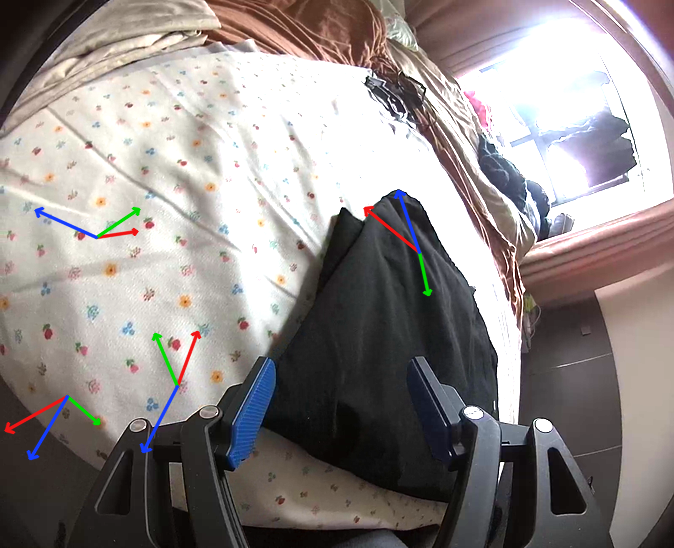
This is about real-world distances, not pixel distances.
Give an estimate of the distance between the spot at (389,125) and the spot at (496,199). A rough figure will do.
68cm
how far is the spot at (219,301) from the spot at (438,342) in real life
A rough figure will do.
22cm
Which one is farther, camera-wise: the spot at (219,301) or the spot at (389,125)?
The spot at (389,125)
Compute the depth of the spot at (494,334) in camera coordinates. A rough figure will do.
63cm
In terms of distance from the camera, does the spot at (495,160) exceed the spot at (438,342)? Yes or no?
Yes
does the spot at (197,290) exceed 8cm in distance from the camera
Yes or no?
Yes
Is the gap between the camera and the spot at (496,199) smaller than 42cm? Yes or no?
No
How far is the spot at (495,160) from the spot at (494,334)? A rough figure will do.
90cm
